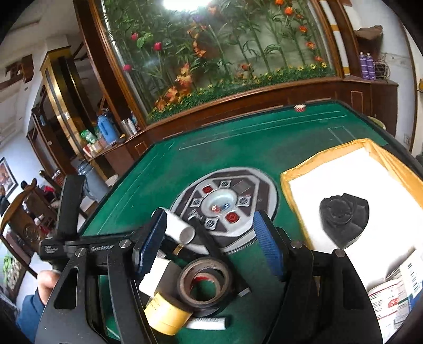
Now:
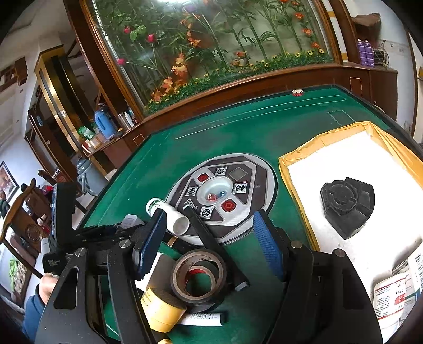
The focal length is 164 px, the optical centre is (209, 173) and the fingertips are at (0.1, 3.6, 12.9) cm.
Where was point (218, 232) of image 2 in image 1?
[222, 242]
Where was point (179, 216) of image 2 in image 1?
[185, 226]
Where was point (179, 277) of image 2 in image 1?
[186, 283]
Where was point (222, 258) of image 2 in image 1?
[226, 265]
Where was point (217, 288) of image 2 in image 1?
[222, 294]
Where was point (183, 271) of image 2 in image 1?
[189, 278]
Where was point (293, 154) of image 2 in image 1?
[295, 171]
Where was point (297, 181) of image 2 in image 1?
[297, 196]
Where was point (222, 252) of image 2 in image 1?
[226, 261]
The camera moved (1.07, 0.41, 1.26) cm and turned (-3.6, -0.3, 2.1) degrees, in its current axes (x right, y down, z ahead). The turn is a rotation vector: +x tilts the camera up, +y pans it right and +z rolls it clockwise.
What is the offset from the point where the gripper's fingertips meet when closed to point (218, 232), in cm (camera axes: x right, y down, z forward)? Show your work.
Match in image 1: (222, 242)
Lens distortion: small
Without the rotation = (222, 242) rotated by (3.6, 0.3, -2.1) degrees = (225, 230)
Parallax in x = 225 − 218 = 7 px, too small to triangulate
Estimated depth ≈ 20.5 cm
Right of the camera ≈ 1.2 cm
Down from the camera ≈ 7.8 cm
From the fingertips = (right, down, depth) − fingertips = (1.2, 7.8, 20.5) − (0.1, 3.6, 12.9) = (1.1, 4.2, 7.6) cm
Would closing now pinch that exact spot? no
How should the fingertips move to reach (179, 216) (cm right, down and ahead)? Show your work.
Match in image 1: (185, 226)
Lens distortion: small
Without the rotation = (185, 226) rotated by (3.6, 0.3, -2.1) degrees = (188, 216)
Parallax in x = 188 − 179 = 9 px, too small to triangulate
Estimated depth ≈ 21.5 cm
Right of the camera ≈ -4.1 cm
Down from the camera ≈ 6.0 cm
From the fingertips = (right, down, depth) − fingertips = (-4.1, 6.0, 21.5) − (0.1, 3.6, 12.9) = (-4.2, 2.4, 8.6) cm
Would closing now pinch that exact spot? no
